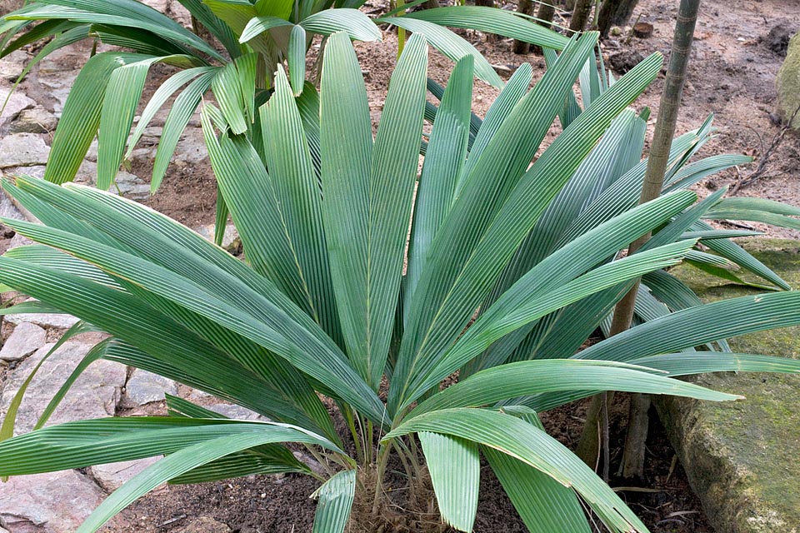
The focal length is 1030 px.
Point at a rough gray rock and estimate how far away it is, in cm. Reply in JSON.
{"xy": [119, 472], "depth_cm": 178.3}
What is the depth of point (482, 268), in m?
1.447
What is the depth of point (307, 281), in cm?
153.6
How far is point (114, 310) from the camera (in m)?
1.364
